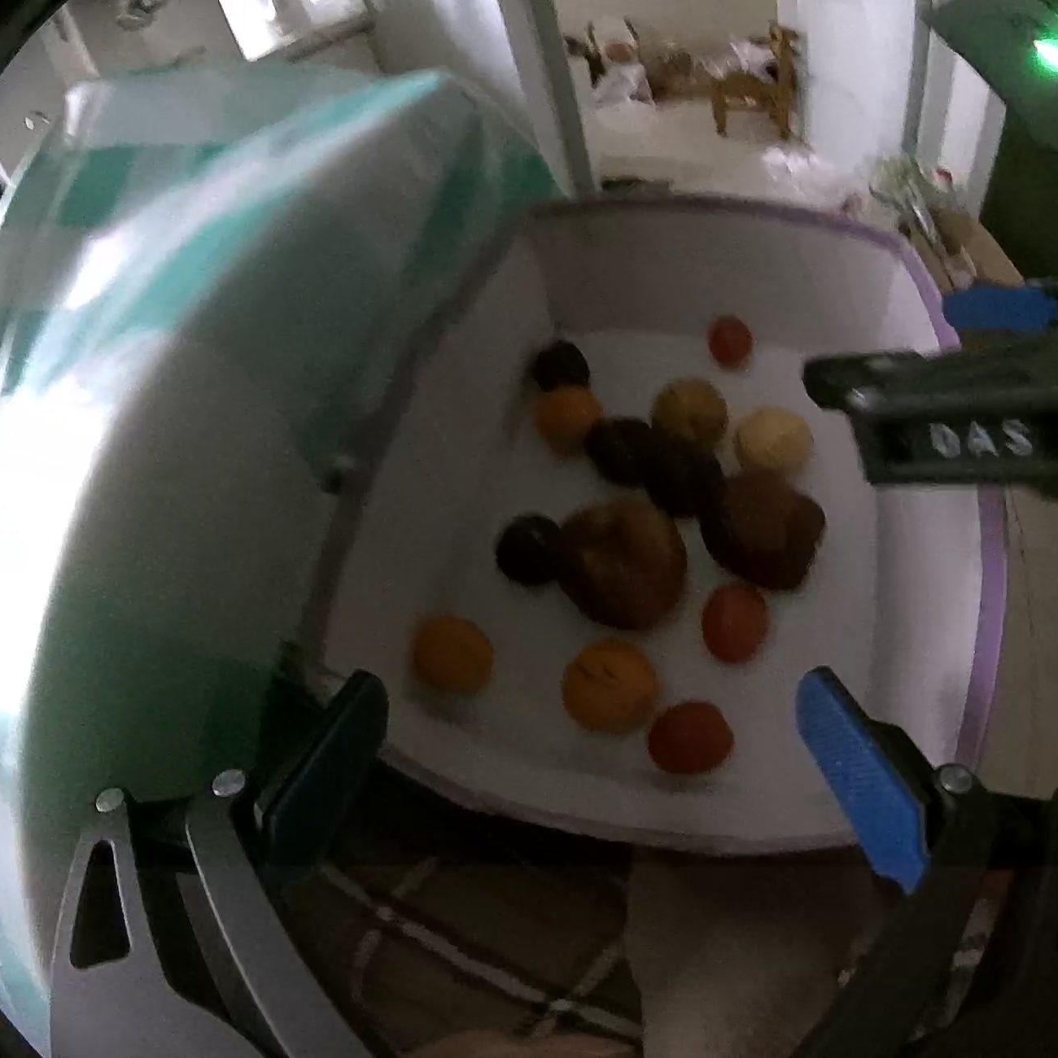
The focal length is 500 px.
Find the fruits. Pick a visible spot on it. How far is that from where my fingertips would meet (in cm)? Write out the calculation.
Where the fingertips would meet: at (592, 665), depth ≈ 13.1 cm
Fruits: at (629, 562), depth ≈ 22.6 cm
Ahead = object depth - fingertip depth = 22.6 - 13.1 = 9.5 cm
Right of the fingertips ≈ 1.6 cm
Down from the fingertips ≈ -2.2 cm
Straight-line distance = √(ahead² + right² + down²) = √(9.5² + 1.6² + (-2.2)²) = 9.9 cm
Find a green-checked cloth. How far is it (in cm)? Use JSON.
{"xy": [190, 408], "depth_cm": 7.1}
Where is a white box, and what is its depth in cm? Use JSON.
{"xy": [767, 261], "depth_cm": 27.8}
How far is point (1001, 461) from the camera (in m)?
0.073
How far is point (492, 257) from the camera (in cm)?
26.2
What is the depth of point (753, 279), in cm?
29.4
